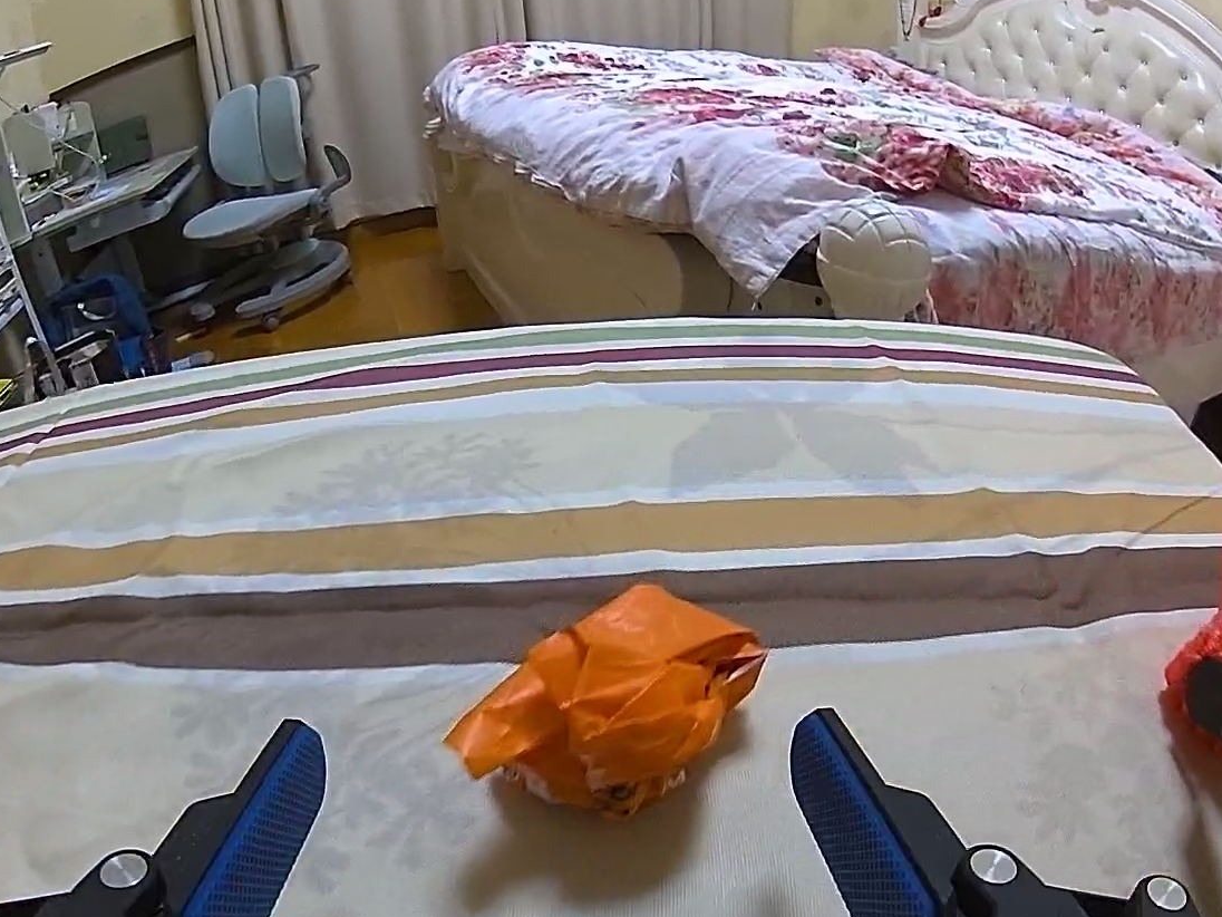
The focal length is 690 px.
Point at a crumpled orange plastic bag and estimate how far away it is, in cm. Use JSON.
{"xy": [610, 701], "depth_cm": 11.6}
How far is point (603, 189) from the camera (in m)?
0.686
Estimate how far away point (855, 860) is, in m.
0.084
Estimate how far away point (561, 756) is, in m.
0.120
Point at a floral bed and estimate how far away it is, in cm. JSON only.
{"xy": [881, 167], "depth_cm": 51.8}
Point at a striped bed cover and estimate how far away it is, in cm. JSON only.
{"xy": [435, 467], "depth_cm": 23.6}
